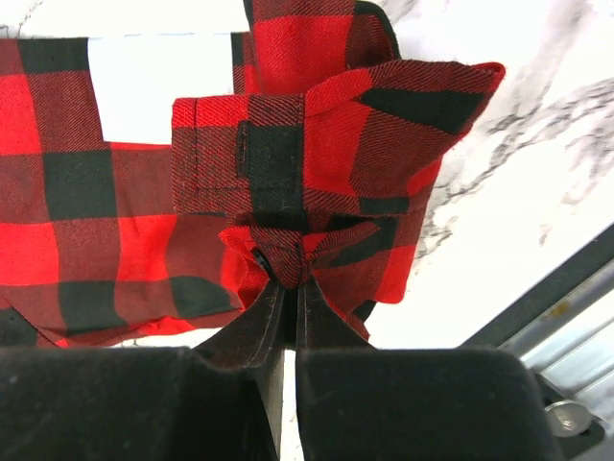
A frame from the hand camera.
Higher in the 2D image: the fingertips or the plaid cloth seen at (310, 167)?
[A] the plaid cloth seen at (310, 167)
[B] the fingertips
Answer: A
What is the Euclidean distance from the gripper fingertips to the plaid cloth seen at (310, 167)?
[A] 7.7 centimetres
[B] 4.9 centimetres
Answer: B
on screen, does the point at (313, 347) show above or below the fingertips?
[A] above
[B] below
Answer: B
